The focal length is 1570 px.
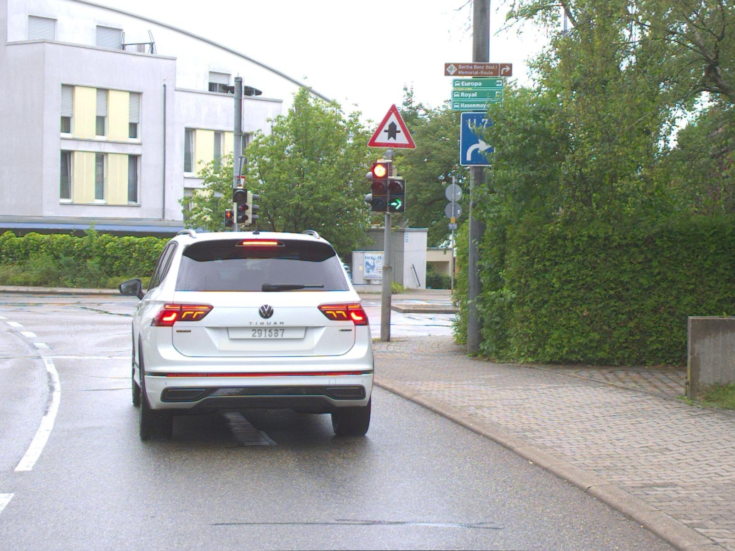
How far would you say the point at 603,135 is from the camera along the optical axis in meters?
19.9

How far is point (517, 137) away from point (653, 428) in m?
8.35

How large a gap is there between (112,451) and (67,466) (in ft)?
2.37

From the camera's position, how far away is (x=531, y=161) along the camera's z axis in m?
20.4

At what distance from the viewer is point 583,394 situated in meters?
15.8

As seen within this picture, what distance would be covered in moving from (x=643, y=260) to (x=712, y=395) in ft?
18.5

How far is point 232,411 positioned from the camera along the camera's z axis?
37.6ft

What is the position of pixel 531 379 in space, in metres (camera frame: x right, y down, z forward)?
(1.88, 1.18, 18.01)

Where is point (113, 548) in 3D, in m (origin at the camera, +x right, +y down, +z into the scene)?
(-1.30, 1.39, 8.08)

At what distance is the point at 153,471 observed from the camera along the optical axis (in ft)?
36.0

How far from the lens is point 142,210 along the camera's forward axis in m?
70.2

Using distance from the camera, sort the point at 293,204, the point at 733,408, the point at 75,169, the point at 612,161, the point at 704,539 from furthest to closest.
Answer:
the point at 75,169, the point at 293,204, the point at 612,161, the point at 733,408, the point at 704,539

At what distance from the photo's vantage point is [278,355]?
11.5m

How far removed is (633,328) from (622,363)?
1.55ft

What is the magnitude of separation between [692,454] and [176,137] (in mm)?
62043

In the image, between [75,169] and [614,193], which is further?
[75,169]

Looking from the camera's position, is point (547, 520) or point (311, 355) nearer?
point (547, 520)

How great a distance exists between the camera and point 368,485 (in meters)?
10.3

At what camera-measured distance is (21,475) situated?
10668mm

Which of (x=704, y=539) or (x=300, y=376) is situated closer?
(x=704, y=539)

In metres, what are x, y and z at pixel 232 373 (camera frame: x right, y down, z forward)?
(-0.97, 0.70, 11.37)

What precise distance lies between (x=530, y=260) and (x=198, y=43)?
57900 mm

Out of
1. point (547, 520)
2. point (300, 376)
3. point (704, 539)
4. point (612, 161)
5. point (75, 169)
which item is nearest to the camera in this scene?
point (704, 539)
